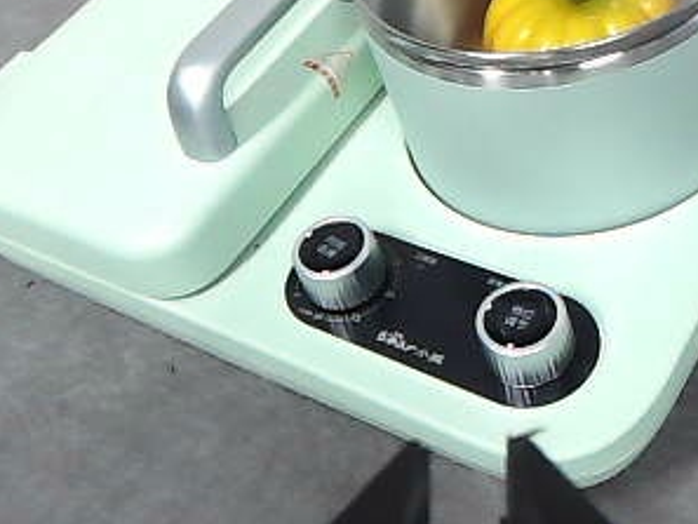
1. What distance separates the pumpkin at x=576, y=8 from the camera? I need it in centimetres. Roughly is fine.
About 42 cm.
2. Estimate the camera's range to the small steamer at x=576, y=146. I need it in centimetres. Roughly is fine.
About 37 cm.
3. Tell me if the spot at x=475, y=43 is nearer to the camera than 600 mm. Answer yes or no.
Yes.
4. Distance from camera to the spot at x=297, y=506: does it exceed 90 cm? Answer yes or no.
No.
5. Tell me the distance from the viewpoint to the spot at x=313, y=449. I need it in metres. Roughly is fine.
About 0.45 m.
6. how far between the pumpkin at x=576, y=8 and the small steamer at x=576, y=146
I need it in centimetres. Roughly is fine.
About 8 cm.
